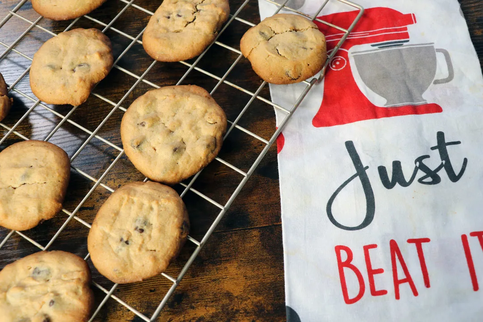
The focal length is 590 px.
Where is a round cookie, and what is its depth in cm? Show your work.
Pixel: (173, 132)
Edges: (126, 153), (222, 110)
Size in pixels = sqrt((222 - 126)^2 + (153 - 110)^2) = 105 px
Physical size: about 6.8 cm
Distance from the camera = focal length * physical size / size in pixels = 590 * 6.8 / 105 = 38.2 cm
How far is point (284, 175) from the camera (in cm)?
39.5
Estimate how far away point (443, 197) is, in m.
0.386
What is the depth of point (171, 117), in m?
0.390
